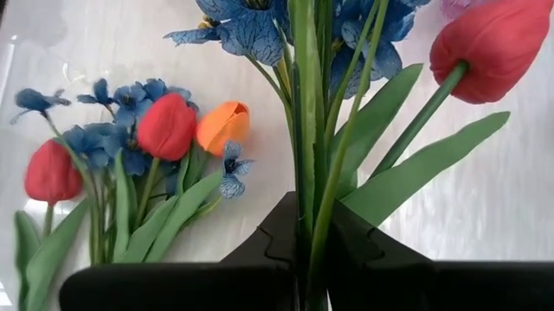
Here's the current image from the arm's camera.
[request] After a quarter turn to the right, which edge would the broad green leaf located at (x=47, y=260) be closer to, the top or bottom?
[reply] top
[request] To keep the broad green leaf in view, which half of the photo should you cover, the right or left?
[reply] right
